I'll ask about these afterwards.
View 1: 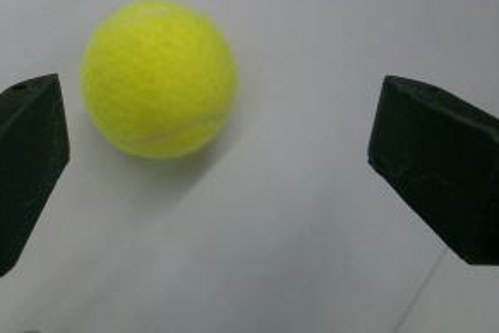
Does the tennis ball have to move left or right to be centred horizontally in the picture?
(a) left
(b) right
b
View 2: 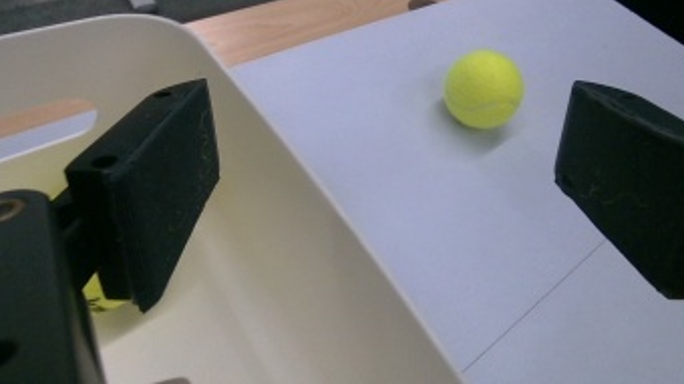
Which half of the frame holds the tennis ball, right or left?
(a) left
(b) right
b
